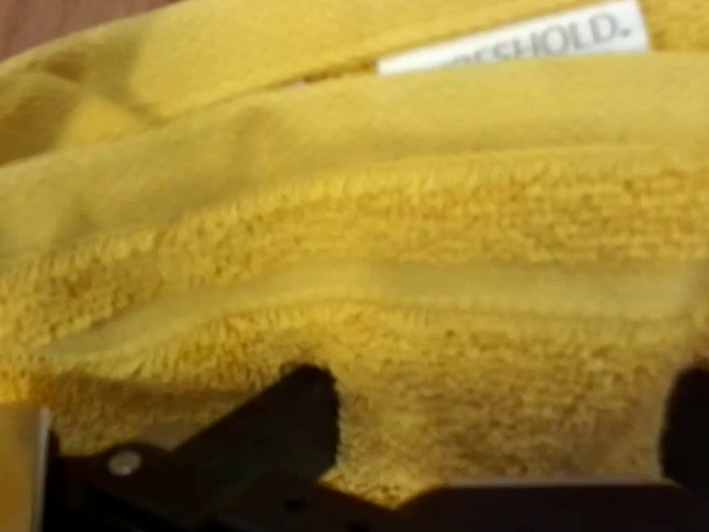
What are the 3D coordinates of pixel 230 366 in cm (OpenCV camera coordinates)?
(-2.6, 2.1, 14.2)

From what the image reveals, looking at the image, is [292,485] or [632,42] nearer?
[292,485]

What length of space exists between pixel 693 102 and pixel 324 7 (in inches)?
2.86

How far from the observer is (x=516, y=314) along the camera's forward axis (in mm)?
137

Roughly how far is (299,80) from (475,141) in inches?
1.45

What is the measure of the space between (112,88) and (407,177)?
0.062 m

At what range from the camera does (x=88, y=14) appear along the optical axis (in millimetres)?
139

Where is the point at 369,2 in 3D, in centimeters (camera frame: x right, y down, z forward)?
(0.3, -5.1, 12.8)

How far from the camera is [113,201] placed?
135mm

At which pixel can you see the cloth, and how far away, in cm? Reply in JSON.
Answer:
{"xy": [410, 210], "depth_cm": 13.4}

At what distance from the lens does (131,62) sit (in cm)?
13.2

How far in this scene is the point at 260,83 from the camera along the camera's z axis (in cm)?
13.1

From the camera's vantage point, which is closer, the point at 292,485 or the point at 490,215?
the point at 292,485

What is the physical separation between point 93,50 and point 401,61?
0.200ft

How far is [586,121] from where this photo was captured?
0.128m

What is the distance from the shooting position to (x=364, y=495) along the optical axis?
0.280 ft

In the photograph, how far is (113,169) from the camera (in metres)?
0.134

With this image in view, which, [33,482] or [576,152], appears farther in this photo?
[576,152]
